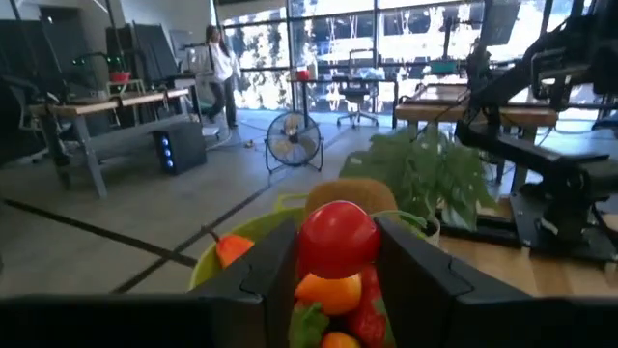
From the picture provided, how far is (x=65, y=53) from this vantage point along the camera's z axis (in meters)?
3.580

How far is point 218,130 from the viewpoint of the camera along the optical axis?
168.76 inches

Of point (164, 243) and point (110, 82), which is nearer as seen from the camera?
point (164, 243)

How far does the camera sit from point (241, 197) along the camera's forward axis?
2710 mm

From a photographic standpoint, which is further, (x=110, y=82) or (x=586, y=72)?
(x=110, y=82)

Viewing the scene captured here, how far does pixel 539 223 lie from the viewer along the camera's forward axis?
0.540 metres

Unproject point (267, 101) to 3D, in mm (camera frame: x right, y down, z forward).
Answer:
(-704, -1243, 5093)

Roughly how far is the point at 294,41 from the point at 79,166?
10.480 feet

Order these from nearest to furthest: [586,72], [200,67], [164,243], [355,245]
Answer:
[355,245] < [586,72] < [164,243] < [200,67]

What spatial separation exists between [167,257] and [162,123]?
1.862 meters

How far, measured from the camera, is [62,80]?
9.943 ft

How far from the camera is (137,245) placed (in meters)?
2.136

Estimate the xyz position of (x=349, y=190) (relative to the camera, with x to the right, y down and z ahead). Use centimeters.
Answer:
(2.4, 0.8, 19.7)

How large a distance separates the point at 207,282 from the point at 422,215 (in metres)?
0.324

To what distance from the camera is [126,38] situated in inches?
140.06

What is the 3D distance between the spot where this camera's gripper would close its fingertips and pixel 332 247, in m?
0.020

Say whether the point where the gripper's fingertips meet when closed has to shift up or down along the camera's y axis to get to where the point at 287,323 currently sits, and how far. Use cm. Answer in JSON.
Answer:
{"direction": "down", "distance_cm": 2.1}

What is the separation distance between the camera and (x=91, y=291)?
1728 mm

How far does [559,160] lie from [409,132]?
26.4 centimetres

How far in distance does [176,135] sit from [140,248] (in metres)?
1.488

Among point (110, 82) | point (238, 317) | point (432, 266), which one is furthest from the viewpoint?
point (110, 82)

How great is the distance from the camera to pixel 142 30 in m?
3.560

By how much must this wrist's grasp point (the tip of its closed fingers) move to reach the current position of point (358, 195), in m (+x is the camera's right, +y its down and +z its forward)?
(0.020, -0.007, 0.088)

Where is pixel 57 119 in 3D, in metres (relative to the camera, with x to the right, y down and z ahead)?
(-2.498, -0.571, 3.041)

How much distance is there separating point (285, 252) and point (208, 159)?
12.683 feet

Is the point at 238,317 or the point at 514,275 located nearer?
the point at 238,317

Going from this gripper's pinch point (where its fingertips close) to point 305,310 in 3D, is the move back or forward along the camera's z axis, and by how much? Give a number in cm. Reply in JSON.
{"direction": "forward", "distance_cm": 5.8}
